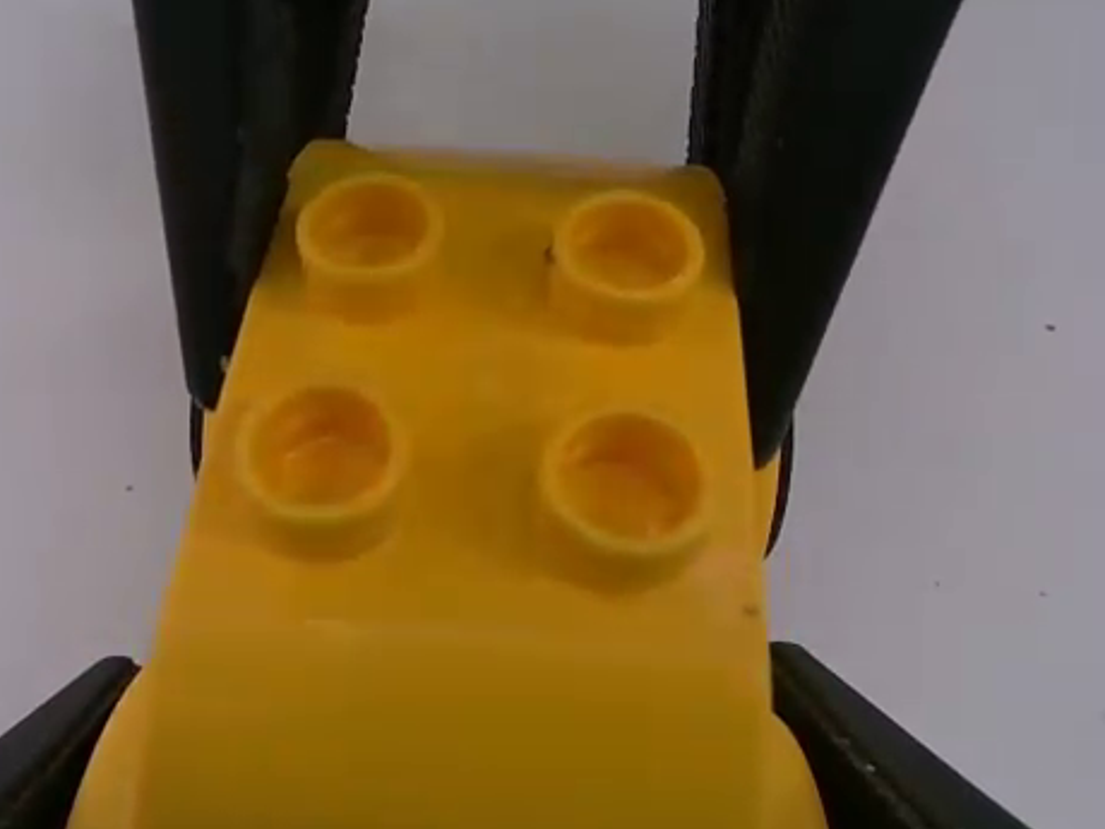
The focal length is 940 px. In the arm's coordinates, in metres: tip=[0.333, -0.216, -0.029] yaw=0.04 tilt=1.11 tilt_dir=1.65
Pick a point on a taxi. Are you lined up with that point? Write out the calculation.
Taxi: pixel (496, 558)
Spot straight below the gripper: (445, 705)
Gap right in the picture ≈ 0.006 m
Gap up in the picture ≈ -0.006 m (measured parallel to the ground, though from here the point appears above the landing spot)
Picture right, in the arm's axes = (cos(yaw), sin(yaw)) = (cos(0.04), sin(0.04)) = (0.999, 0.040)
Picture up, in the arm's axes = (-sin(yaw), cos(yaw)) = (-0.040, 0.999)
Move = gap right × picture right + gap up × picture up = 0.006 × (0.999, 0.040) + (-0.006) × (-0.040, 0.999) = (0.006, -0.006) m
Goal = tip + move = (0.333, -0.216) + (0.006, -0.006) = (0.339, -0.222) m
Length of the move = √(0.006² + (-0.006)²) = 0.008 m
Lined up (within 0.02 m)? 0.008 < 0.02, so yes
